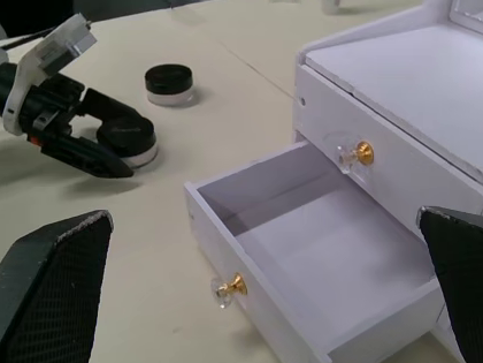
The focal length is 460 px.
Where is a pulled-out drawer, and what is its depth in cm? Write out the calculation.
Position in the image: (337, 279)
Endpoints: (235, 171), (392, 353)
Apparent size = √((392 - 235)² + (353 - 171)²) = 240 px
True size ≈ 14.7 cm
Depth = focal length × true size / apparent size = 460 × 14.7 / 240 = 28.2 cm
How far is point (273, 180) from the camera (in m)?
0.33
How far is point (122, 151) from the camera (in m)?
0.40
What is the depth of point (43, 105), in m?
0.37
